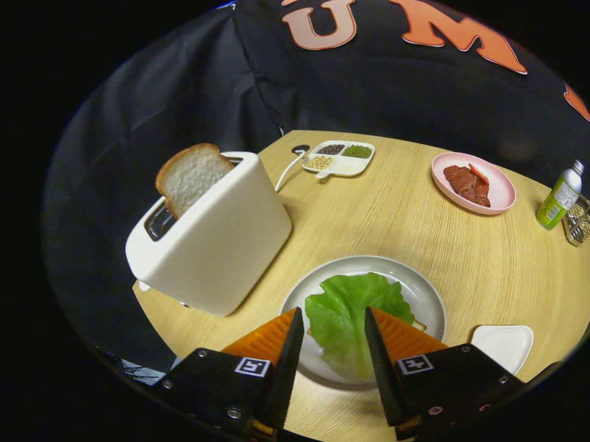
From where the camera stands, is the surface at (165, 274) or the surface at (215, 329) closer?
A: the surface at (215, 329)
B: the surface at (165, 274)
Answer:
B
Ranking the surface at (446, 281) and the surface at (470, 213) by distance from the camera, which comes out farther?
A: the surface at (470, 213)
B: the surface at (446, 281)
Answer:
A
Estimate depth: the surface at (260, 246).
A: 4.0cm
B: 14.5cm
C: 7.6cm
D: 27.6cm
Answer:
D
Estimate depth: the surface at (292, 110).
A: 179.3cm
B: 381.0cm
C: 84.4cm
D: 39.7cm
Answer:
C
